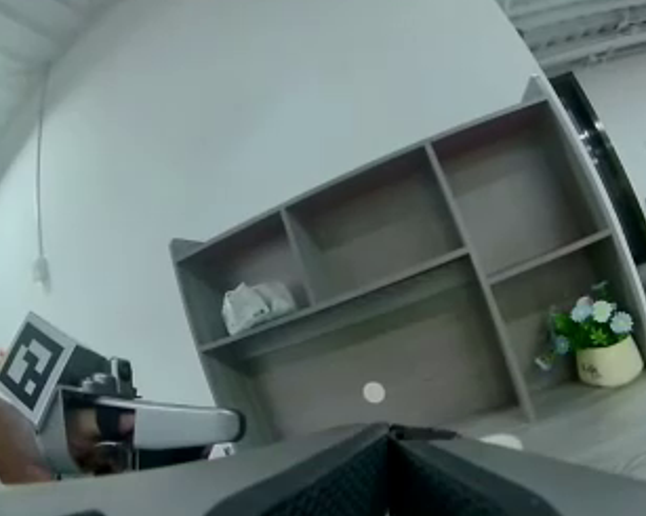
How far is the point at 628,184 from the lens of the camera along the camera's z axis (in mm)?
2357

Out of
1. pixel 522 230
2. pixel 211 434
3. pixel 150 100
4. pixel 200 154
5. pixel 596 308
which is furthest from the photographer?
pixel 150 100

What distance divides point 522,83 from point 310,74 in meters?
0.55

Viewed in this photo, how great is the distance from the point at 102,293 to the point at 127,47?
1012mm

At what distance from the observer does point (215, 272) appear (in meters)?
0.85

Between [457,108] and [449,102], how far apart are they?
0.03 meters

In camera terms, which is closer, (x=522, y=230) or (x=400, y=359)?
(x=522, y=230)

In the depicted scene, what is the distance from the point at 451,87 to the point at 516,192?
0.987 ft

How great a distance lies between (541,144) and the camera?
22.05 inches

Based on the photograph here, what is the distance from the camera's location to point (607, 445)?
0.958 feet

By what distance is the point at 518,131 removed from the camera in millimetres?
572

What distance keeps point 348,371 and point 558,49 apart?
383.4 centimetres

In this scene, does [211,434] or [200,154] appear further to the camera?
[200,154]

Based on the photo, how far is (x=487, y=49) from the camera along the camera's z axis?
0.63 metres

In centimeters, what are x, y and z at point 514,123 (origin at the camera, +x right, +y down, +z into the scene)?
(37.5, -27.9, 53.5)

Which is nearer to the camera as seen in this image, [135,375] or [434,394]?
[434,394]

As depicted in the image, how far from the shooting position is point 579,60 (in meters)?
2.49

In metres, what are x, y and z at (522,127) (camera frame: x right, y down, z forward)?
(0.412, -0.284, 0.557)

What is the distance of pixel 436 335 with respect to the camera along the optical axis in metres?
0.65

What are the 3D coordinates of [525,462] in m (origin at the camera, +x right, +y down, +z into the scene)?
(0.049, 0.052, 0.061)

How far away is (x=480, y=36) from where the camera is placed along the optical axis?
639mm

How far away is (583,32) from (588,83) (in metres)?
0.61

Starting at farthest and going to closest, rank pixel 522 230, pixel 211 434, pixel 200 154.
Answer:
pixel 200 154 > pixel 522 230 > pixel 211 434
